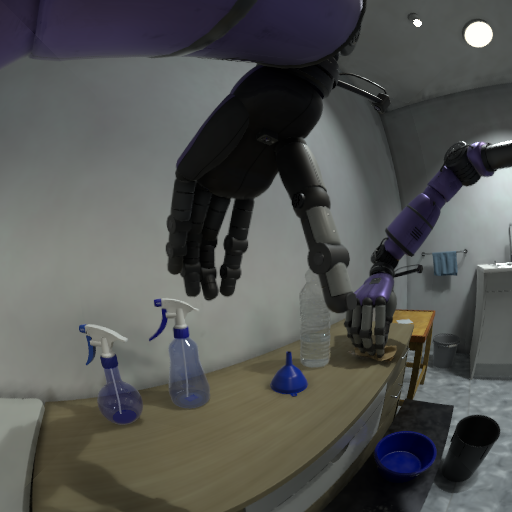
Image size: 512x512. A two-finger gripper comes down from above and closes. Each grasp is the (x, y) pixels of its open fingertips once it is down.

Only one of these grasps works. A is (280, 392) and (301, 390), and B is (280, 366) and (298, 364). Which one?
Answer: B

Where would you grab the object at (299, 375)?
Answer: [[278, 367], [299, 365]]

